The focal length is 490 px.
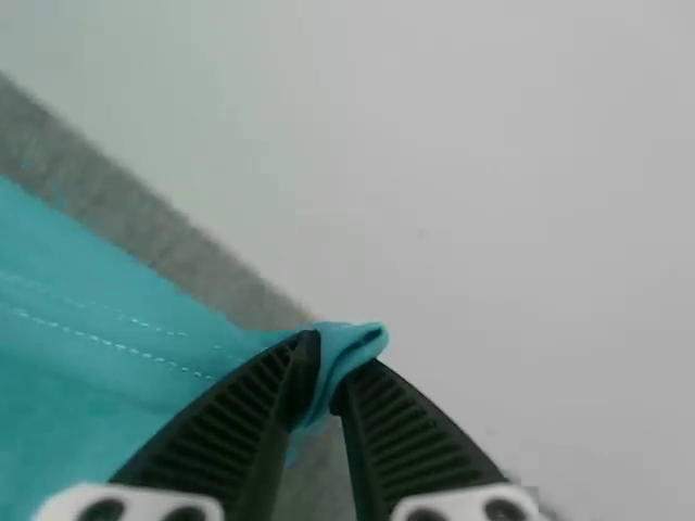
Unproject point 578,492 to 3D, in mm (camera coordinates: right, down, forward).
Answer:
(197, 207, 439)

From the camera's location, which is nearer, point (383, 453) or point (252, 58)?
point (383, 453)

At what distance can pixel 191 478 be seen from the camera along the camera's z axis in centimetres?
8.1

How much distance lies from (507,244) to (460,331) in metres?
0.075

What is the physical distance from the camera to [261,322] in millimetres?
328

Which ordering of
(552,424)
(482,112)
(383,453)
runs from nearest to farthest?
1. (383,453)
2. (482,112)
3. (552,424)

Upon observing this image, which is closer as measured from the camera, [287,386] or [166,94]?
[287,386]

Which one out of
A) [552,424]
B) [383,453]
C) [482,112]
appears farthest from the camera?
[552,424]

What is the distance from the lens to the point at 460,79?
328 millimetres

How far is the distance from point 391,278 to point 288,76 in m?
0.161

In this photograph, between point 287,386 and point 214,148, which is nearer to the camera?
point 287,386

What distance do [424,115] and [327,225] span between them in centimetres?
10.3

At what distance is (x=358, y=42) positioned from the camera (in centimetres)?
32.8

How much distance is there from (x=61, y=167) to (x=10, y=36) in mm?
90

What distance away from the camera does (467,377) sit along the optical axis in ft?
1.303

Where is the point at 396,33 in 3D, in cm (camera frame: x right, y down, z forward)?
(2.6, -15.0, 32.3)

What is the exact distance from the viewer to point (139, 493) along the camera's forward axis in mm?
74

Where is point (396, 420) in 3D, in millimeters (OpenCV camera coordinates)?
(8, 32, 98)

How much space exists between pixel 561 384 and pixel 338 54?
297mm

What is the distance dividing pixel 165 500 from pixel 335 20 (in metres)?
0.322

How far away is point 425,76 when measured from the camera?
330 mm

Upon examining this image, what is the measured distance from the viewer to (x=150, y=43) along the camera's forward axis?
0.343 meters

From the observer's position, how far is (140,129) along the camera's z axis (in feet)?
1.060
